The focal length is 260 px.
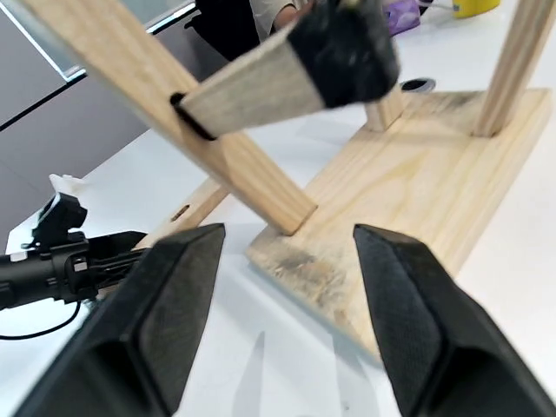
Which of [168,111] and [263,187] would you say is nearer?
[168,111]

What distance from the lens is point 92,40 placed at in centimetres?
12.3

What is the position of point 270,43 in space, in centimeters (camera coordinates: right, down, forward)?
(-0.4, -6.0, 8.8)

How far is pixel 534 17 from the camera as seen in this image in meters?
0.141

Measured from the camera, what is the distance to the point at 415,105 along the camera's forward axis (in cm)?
26.0

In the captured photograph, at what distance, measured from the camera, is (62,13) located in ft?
0.377

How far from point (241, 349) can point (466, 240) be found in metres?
0.166

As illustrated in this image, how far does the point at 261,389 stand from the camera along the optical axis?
0.168 m

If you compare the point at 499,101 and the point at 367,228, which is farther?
the point at 499,101

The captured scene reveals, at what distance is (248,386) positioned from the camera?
17.3 cm

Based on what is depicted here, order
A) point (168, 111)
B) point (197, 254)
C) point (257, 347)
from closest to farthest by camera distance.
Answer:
1. point (197, 254)
2. point (168, 111)
3. point (257, 347)

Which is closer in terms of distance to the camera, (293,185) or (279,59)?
(279,59)

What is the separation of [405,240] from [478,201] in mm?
129

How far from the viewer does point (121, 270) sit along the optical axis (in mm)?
270

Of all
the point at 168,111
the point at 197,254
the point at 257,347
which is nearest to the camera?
the point at 197,254

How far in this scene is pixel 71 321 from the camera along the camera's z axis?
29.7 centimetres

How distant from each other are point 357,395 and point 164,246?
0.453ft

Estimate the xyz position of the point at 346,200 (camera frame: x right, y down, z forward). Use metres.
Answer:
(0.053, -0.018, 0.217)

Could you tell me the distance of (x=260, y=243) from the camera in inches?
8.87

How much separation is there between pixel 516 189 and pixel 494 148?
33mm

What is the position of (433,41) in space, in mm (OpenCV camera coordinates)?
(236, -282, 410)

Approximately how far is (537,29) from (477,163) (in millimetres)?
81

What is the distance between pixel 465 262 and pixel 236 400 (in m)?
0.169
